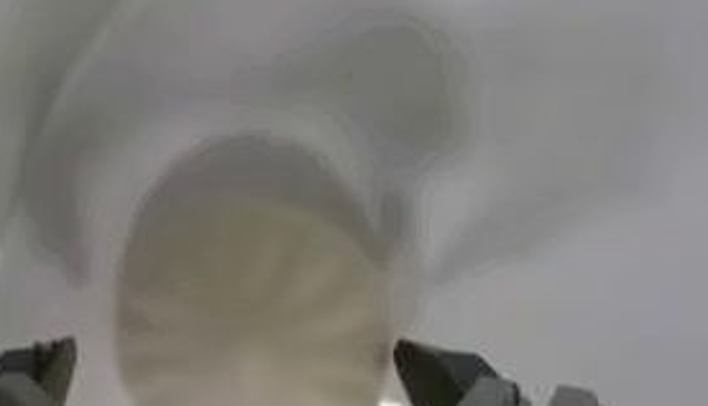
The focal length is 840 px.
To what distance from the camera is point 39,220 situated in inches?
9.32

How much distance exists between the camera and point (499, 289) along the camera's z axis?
273mm

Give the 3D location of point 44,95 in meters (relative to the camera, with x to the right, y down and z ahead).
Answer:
(-0.100, -0.035, 0.258)

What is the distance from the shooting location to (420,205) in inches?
10.55

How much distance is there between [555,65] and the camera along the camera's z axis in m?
0.268

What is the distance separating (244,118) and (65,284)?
7.4 cm

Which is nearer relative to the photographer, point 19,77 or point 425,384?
point 425,384

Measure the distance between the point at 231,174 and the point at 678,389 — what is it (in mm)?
152

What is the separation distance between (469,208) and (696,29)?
8.5 cm

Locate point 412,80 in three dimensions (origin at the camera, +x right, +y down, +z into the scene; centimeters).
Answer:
(1.7, -3.8, 26.3)

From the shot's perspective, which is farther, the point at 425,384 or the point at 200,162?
the point at 200,162

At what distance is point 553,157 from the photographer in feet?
0.890

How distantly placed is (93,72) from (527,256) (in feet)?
0.472

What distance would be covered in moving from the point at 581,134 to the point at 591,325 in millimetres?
59

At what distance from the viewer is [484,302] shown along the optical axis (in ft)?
0.896

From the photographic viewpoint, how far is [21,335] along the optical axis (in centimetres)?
24.1

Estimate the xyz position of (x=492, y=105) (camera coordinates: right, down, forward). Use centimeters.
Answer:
(4.1, -3.0, 26.7)

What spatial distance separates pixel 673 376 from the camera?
281 mm

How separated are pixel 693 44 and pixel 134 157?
171mm

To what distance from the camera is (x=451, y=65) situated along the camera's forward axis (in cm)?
26.4
